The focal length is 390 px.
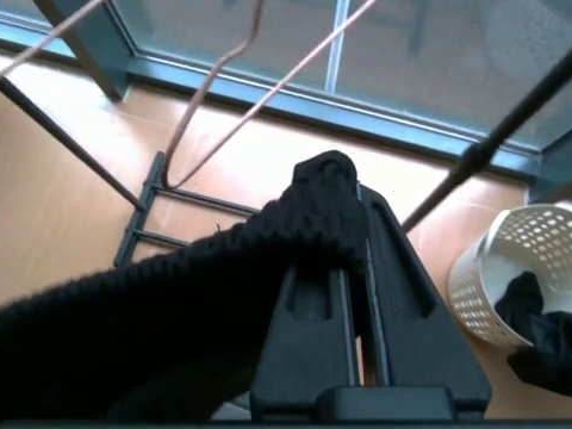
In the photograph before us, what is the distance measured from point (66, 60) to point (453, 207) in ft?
4.795

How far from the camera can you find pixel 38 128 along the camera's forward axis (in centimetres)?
139.3

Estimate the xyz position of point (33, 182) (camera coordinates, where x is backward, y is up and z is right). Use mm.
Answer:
(-1331, 103, -820)

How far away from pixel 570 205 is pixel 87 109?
1742 millimetres

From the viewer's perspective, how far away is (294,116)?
1.349 meters

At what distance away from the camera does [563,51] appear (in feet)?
2.906

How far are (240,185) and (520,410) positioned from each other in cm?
111.3

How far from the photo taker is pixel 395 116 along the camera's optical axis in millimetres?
1318

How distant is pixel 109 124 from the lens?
4.575 feet

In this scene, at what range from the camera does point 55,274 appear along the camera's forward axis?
48.80 inches

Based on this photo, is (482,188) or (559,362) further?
(482,188)

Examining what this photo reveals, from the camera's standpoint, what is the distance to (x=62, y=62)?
1470 millimetres

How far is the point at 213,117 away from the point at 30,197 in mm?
645

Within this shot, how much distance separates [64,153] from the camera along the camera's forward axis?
53.71 inches

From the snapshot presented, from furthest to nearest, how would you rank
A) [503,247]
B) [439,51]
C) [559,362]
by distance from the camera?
[503,247], [439,51], [559,362]

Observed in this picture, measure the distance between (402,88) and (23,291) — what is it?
4.319 feet

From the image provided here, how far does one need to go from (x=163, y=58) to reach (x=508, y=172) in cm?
126.5

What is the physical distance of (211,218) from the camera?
4.219ft

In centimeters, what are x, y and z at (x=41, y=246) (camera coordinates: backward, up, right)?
(-126.7, -9.9, -75.9)

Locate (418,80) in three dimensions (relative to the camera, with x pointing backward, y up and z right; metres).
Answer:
(-1.139, 0.403, 0.402)

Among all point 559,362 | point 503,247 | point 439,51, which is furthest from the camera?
point 503,247

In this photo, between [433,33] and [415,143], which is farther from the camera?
[415,143]
